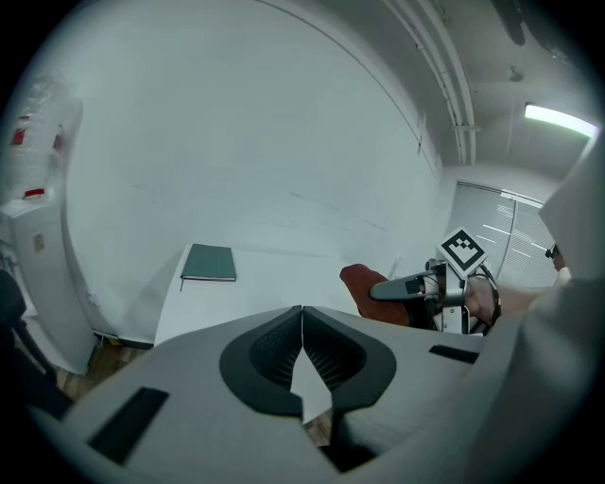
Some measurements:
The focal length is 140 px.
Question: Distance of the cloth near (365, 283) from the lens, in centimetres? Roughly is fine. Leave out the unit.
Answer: 24

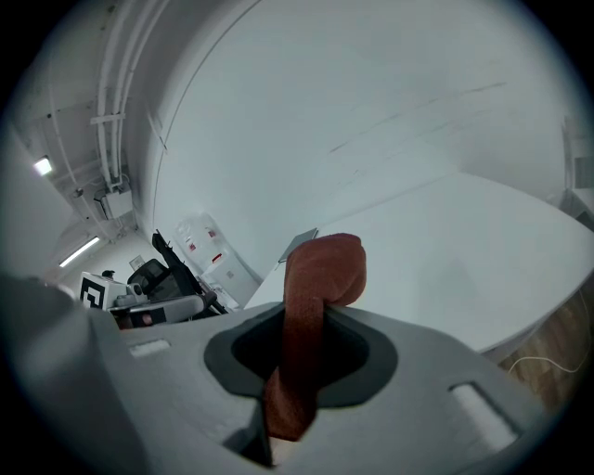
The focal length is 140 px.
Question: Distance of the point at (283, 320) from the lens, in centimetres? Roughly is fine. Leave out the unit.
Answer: 9

